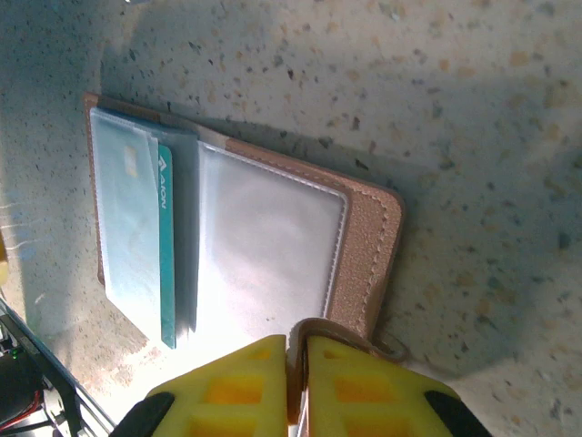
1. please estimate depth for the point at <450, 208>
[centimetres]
Close to 7.9 centimetres.
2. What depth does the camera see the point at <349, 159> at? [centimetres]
9.2 centimetres from the camera.
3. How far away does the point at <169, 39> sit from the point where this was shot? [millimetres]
Depth: 125 millimetres.
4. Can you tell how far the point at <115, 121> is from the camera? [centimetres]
It's about 13.6 centimetres away.
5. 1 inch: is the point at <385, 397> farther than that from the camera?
Yes.
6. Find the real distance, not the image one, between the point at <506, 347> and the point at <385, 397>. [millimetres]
roughly 32 millimetres
